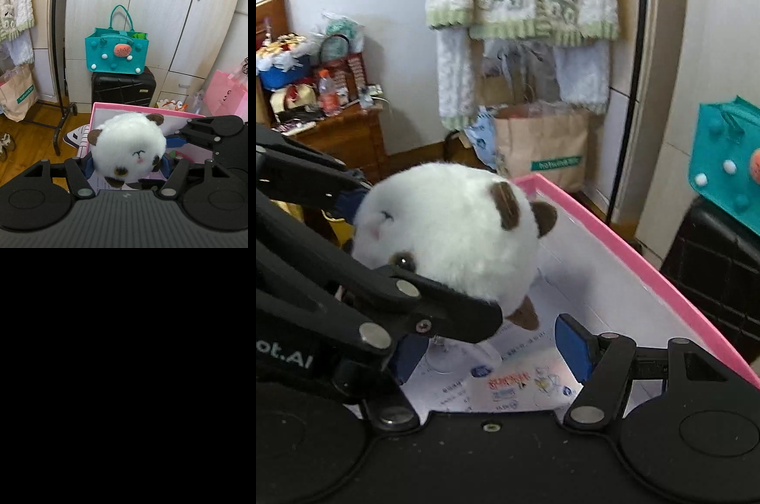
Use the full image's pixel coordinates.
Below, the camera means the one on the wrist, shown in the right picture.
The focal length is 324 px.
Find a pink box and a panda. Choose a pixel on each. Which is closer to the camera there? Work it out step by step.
Pink box: pixel (624, 247), depth ~ 16.4 cm
Panda: pixel (451, 226), depth ~ 10.4 cm
Compare the depths: 10.4 < 16.4
Closer to the camera: panda
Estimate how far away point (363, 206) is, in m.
0.118
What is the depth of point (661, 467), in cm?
3.7
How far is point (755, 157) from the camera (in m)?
0.393
